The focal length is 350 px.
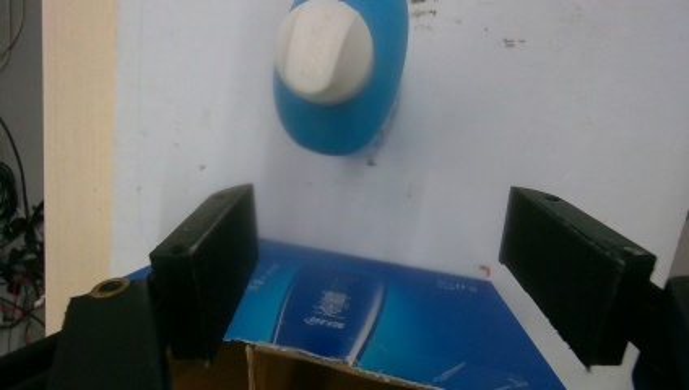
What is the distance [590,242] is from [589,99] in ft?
0.867

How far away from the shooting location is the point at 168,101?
12.56 inches

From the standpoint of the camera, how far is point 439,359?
0.173 metres

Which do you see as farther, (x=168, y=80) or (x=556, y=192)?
(x=168, y=80)

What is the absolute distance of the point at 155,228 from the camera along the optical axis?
1.112 ft

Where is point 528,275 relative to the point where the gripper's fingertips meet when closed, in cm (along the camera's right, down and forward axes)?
(3.9, 1.4, -2.1)

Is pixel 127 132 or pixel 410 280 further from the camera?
pixel 127 132

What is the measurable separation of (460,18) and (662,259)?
25.6cm

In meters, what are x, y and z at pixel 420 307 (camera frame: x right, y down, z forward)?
(0.049, 0.073, 0.228)

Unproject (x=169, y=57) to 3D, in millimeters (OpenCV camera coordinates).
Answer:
(-156, -123, 313)

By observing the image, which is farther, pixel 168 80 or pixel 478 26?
pixel 168 80

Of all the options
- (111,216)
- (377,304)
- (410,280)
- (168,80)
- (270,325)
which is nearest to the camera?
(270,325)

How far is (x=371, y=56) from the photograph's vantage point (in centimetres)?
12.2

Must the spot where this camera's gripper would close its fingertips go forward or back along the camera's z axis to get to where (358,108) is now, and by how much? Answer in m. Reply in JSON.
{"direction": "forward", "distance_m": 0.025}

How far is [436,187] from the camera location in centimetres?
30.0

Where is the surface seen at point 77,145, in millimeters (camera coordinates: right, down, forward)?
(-275, -51, 359)

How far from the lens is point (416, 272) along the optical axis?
11.74 inches

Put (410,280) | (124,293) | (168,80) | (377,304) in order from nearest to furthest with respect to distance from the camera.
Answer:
(124,293)
(377,304)
(410,280)
(168,80)

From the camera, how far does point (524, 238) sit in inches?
3.66

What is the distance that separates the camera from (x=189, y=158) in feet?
1.064

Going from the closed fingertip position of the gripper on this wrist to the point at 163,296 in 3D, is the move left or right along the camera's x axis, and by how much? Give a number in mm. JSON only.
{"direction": "left", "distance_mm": 45}

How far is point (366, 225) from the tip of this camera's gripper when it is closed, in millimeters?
200

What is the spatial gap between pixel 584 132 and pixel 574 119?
1.3cm

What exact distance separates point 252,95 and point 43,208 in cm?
121.6

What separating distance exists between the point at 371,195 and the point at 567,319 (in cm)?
23.2

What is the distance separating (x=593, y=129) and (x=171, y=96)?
35.9 centimetres

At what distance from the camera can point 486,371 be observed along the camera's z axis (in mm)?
169
